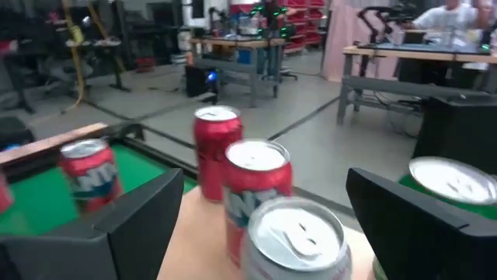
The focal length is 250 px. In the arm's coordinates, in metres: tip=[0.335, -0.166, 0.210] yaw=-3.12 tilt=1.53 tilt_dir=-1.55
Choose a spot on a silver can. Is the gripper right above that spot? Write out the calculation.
Silver can: pixel (296, 249)
Spot straight below the gripper: (270, 261)
Gap right in the image ≈ 0.014 m
Gap up in the image ≈ 0.008 m
Image right, in the arm's axes = (cos(yaw), sin(yaw)) = (cos(-3.12), sin(-3.12)) = (-1.000, -0.022)
Image up, in the arm's axes = (-sin(yaw), cos(yaw)) = (0.022, -1.000)
Move = gap right × image right + gap up × image up = 0.014 × (-1.000, -0.022) + 0.008 × (0.022, -1.000) = (-0.014, -0.008) m
Goal = tip + move = (0.335, -0.166) + (-0.014, -0.008) = (0.321, -0.174) m
Length of the move = √((-0.014)² + (-0.008)²) = 0.016 m
Lined up (within 0.02 m)? 0.016 < 0.02, so yes
